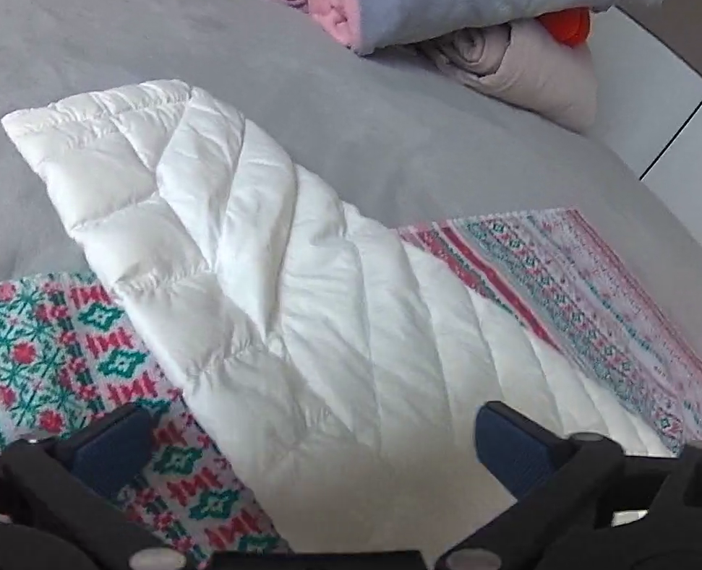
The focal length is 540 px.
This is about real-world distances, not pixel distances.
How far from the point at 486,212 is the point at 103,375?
32.4 cm

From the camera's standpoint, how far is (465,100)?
0.68 metres

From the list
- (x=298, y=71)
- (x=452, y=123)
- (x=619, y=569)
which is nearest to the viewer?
(x=619, y=569)

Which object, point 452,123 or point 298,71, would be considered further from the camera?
point 452,123

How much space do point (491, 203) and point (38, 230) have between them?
0.35 meters

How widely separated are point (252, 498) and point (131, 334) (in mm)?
62

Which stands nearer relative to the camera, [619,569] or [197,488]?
[619,569]

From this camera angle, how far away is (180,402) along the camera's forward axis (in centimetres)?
14.8

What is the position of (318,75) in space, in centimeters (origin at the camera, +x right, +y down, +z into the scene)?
(-2.5, -17.4, 42.3)

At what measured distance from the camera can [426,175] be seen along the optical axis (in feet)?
1.26

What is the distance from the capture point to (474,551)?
6.4 centimetres

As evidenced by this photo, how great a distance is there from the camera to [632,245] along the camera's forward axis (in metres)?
0.66

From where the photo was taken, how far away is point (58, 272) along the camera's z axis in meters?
0.16

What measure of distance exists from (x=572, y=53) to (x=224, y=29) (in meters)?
0.81

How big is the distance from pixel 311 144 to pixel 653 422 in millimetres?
290

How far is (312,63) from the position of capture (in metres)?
0.44

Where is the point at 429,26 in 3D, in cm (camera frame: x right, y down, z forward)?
(9.7, -30.6, 58.1)

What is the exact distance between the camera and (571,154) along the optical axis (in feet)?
2.83

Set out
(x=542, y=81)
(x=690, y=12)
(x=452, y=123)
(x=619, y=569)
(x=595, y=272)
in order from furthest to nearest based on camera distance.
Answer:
(x=690, y=12), (x=542, y=81), (x=452, y=123), (x=595, y=272), (x=619, y=569)

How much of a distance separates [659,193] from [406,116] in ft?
6.00

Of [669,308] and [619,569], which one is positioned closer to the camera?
[619,569]

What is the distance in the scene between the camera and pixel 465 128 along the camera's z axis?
0.56m

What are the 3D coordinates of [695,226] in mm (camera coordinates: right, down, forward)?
(1354, -222, 1775)
